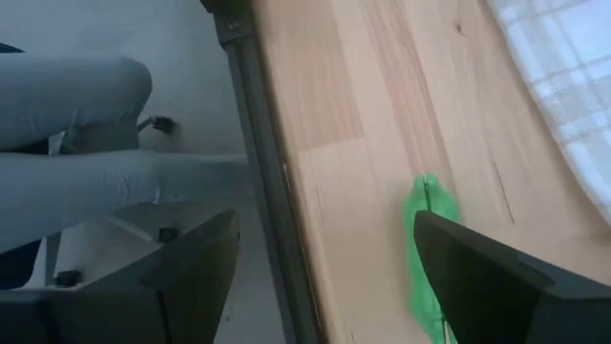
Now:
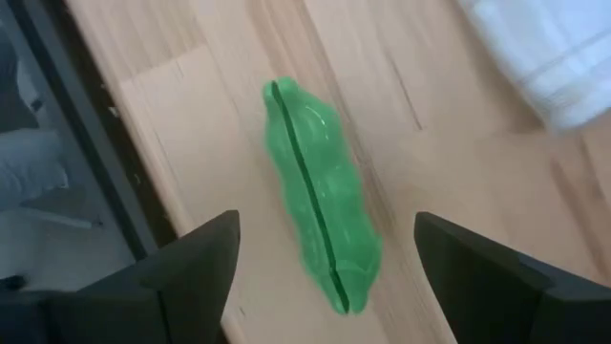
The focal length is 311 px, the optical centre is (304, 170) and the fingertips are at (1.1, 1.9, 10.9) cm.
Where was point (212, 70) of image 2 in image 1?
[365, 155]
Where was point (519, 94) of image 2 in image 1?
[600, 213]
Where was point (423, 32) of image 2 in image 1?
[523, 155]
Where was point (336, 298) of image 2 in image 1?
[440, 339]
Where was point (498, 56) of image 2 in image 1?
[584, 183]
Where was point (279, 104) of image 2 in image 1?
[424, 192]
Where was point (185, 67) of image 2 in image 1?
[346, 149]
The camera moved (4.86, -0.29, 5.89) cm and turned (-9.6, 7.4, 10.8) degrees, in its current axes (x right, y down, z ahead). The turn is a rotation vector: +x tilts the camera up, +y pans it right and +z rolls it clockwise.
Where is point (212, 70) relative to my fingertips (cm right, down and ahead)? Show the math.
Match in image 1: (365, 155)
Lens distortion: small
Corrected for the turn = (365, 155) rotated by (9.6, -7.4, -10.8) degrees = (316, 95)
Shift in x = 316 - 212 = 104 px
Pixels from centre = 316 - 304 = 12 px
Depth = (focal length * move right - pixels from centre * move ahead) / shift = (311 * 4.86 - 12 * 5.89) / 104 = (1511.46 - 70.68) / 104 = 1440.78 / 104 = 13.9 cm
Right of the camera = (x - centre x) * depth / focal length = (212 - 304) * 13.9 / 311 = -4.1 cm
Down from the camera = (y - centre y) * depth / focal length = (70 - 170) * 13.9 / 311 = -4.5 cm
From the fingertips = (right, down, depth) - fingertips = (-4.1, -4.5, 13.9) - (1.1, 1.9, 10.9) = (-5.2, -6.4, 3.0) cm
Between the fingers? no
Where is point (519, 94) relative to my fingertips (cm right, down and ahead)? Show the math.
Match in image 1: (600, 213)
Lens distortion: small, but the shift is too small to rely on once the turn is undone
Depth: about 12.7 cm
Right of the camera = (x - centre x) * depth / focal length = (519 - 304) * 12.7 / 311 = 8.8 cm
Down from the camera = (y - centre y) * depth / focal length = (94 - 170) * 12.7 / 311 = -3.1 cm
From the fingertips = (right, down, depth) - fingertips = (8.8, -3.1, 12.7) - (1.1, 1.9, 10.9) = (7.7, -5.0, 1.8) cm
Between the fingers? no
